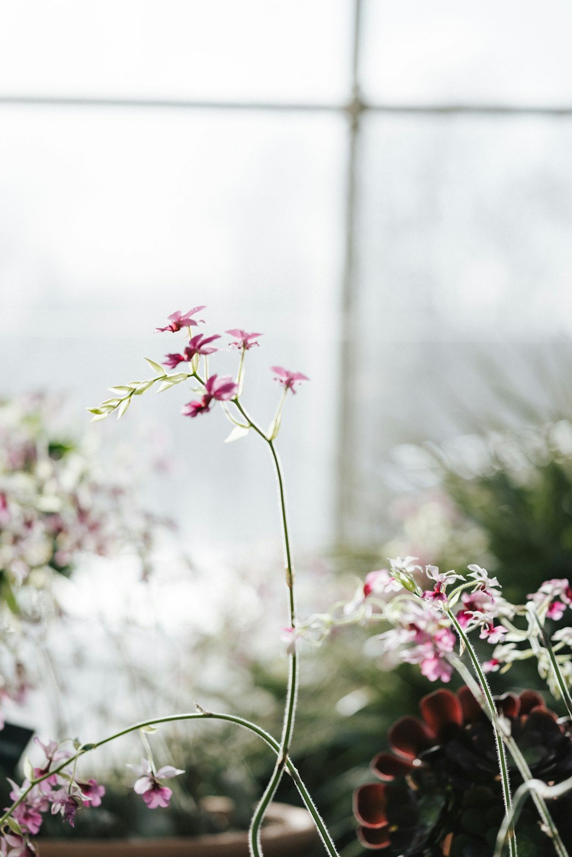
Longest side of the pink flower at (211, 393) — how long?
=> about 0.037 meters
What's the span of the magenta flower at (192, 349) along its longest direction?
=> about 0.039 meters
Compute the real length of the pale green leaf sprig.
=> about 0.068 meters
